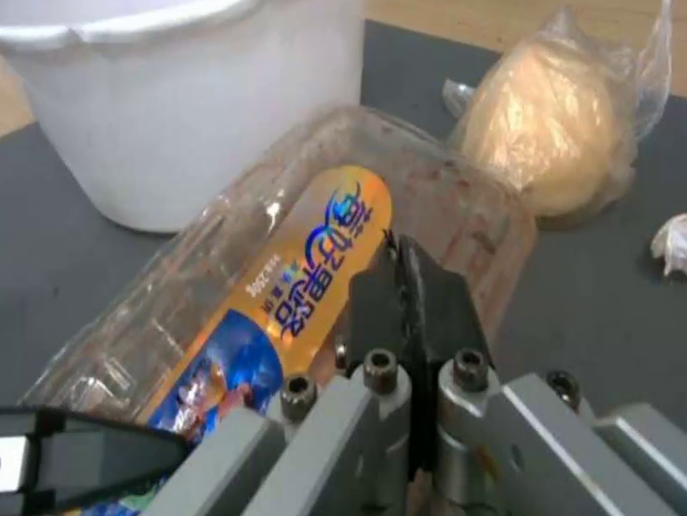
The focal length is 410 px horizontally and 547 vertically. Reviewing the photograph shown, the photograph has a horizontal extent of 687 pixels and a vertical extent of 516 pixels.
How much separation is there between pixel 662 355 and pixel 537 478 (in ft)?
0.421

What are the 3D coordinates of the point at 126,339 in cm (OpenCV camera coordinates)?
(-10.0, 2.8, 19.3)

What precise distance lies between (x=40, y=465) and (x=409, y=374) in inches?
3.75

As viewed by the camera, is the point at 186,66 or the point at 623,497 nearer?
the point at 623,497

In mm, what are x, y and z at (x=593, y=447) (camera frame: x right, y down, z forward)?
(40, 23, 63)

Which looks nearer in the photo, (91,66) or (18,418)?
(18,418)

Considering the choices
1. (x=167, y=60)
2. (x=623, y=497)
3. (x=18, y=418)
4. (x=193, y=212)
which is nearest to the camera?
(x=623, y=497)

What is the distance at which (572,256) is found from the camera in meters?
0.194

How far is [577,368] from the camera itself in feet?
0.520

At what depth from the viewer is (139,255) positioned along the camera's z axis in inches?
9.63

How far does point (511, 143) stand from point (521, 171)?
0.036ft

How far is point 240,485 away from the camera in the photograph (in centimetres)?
6.8

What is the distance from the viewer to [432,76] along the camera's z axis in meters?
0.334

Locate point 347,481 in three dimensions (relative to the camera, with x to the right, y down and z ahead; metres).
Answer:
(0.001, 0.029, 0.071)

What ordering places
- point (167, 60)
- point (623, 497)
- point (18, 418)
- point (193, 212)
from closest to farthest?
point (623, 497), point (18, 418), point (167, 60), point (193, 212)

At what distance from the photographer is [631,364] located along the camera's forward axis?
15.6 centimetres

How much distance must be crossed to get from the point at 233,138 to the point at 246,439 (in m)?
0.154

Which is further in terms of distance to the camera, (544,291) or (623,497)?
(544,291)

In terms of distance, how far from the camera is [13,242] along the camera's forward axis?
0.272 metres

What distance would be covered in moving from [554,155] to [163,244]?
8.45 inches

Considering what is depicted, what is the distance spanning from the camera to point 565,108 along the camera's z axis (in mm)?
186

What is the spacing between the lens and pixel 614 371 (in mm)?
155

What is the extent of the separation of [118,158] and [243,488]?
182 millimetres
